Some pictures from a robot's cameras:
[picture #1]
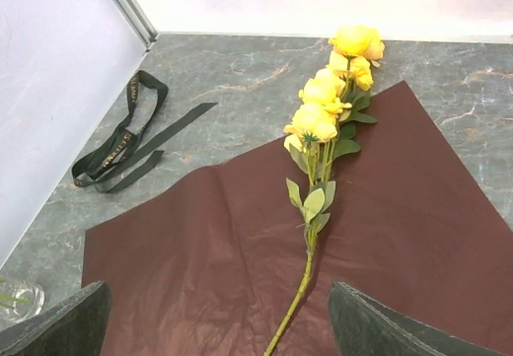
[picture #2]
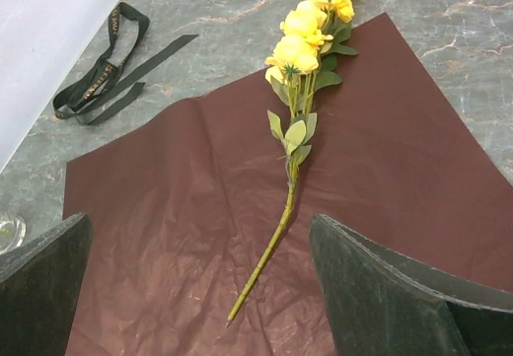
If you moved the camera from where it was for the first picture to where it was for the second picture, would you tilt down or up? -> down
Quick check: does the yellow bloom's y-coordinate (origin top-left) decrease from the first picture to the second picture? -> yes
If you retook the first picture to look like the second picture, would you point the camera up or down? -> down
